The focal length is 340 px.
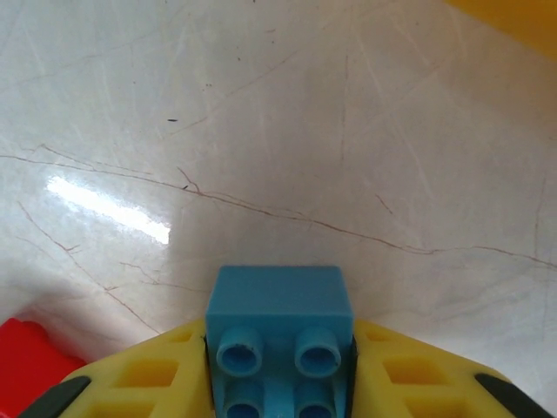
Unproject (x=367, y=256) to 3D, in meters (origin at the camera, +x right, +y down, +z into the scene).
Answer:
(0.024, 0.012, 0.088)

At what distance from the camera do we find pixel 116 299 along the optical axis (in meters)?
0.094

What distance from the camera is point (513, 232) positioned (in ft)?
0.277

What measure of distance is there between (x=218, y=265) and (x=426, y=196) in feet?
0.179

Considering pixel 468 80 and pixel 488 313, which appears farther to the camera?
pixel 488 313

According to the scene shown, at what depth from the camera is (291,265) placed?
89mm

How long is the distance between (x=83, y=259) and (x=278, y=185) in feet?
0.182

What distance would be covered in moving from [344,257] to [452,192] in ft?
0.100

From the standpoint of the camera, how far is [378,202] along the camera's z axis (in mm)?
82

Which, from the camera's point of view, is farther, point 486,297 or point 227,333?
point 486,297

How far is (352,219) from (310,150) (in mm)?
20

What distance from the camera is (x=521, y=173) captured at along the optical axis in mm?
79

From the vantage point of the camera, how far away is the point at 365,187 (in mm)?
81

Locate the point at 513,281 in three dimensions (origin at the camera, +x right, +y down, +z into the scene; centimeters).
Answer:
(6.3, 1.9, 9.0)

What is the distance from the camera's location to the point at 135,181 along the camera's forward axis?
0.081 meters

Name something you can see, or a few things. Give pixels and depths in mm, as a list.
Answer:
- red brick [26, 366]: 87 mm
- blue brick [280, 313]: 71 mm

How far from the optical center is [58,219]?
8.5 cm
